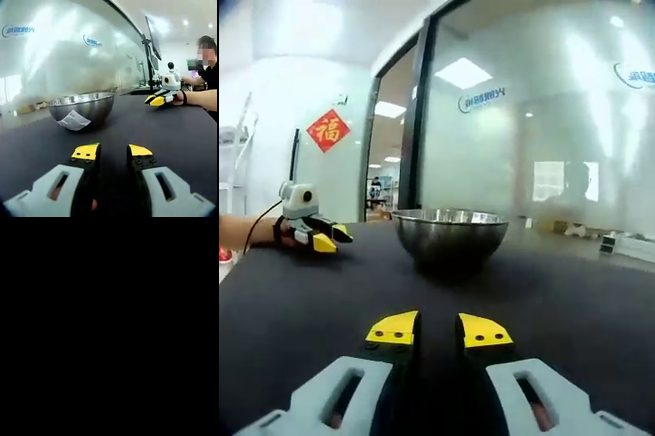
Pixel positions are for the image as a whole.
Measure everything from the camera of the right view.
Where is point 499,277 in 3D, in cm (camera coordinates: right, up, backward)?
(10.1, -9.5, -28.5)

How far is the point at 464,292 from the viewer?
0.751 ft

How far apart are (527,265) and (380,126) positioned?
212.4 centimetres

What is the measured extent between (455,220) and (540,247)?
30.2cm

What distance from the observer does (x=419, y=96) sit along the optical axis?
0.94 metres

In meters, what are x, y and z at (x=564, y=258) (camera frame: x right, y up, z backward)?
(0.315, -0.098, -0.391)

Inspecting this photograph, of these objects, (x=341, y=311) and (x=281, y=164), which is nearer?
(x=341, y=311)

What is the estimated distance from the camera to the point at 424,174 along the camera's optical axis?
0.97m

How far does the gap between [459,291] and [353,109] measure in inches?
80.63

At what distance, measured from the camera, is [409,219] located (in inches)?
9.98

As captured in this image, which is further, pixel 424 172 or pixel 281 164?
pixel 281 164

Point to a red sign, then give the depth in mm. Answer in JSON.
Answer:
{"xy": [328, 131], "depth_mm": 1528}

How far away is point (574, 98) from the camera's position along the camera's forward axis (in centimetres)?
38.2

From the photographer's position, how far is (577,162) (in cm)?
41.9

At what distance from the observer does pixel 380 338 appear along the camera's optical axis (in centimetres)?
7.5

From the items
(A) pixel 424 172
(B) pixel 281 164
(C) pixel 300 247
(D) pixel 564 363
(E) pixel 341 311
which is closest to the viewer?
(D) pixel 564 363

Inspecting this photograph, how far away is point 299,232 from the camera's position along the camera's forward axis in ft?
0.93

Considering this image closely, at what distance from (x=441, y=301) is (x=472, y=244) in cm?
8.5
